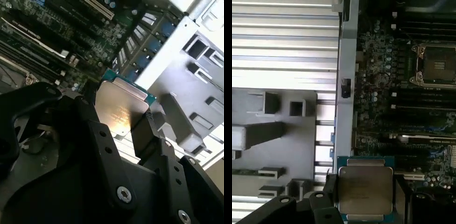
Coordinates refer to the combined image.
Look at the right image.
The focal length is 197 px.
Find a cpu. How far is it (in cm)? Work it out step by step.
Pixel: (364, 190)
Endpoints: (365, 221), (366, 166)
Apparent span = √((366 - 365)² + (221 - 166)²) = 55 px
Actual span ≈ 4.5 cm
Distance from the camera = focal length × actual span / apparent span = 197 × 4.5 / 55 = 16.1 cm
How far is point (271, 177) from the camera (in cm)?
35.0
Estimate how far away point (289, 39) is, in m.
0.370
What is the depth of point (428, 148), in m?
0.353
